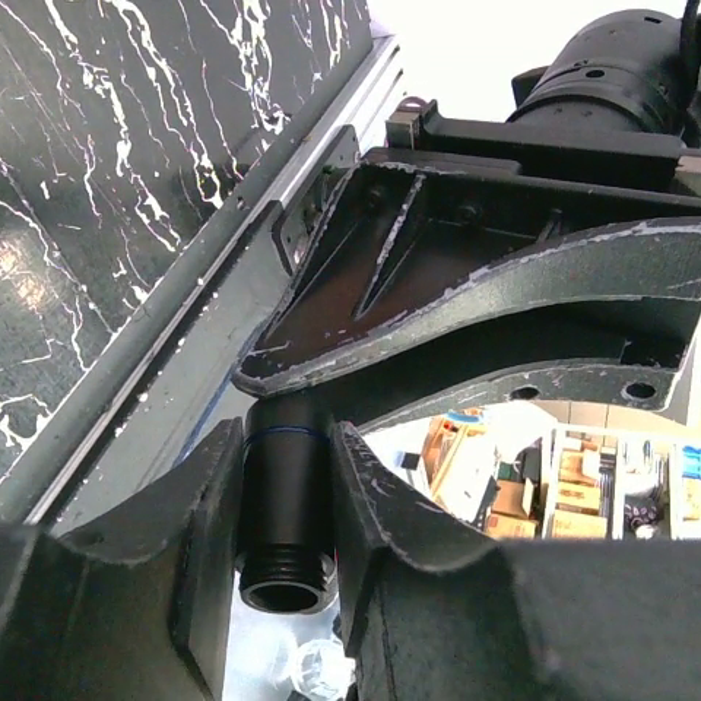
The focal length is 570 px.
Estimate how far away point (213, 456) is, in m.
0.113
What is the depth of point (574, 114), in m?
0.179
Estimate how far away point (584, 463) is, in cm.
377.2
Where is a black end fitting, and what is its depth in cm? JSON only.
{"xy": [286, 525], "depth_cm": 12.5}
